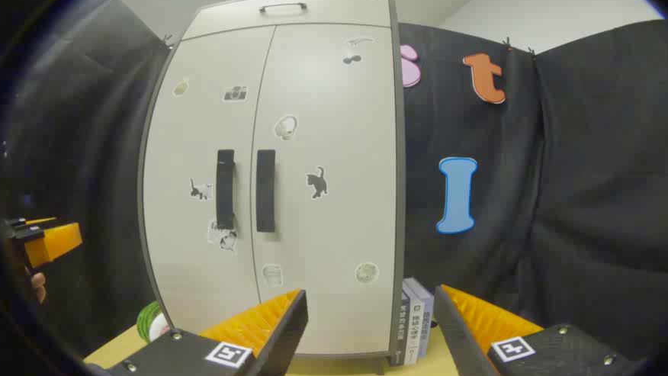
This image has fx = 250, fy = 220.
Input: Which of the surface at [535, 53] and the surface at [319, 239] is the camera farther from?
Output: The surface at [535, 53].
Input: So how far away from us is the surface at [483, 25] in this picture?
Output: 103.8 cm.
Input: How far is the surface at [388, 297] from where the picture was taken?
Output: 43.4 cm.
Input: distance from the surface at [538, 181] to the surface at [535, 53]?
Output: 72.5 cm.
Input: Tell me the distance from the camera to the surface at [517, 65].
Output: 71.6 cm.
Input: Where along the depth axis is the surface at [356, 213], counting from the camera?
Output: 42.4 cm.
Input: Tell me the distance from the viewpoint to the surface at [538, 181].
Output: 72.3 cm.
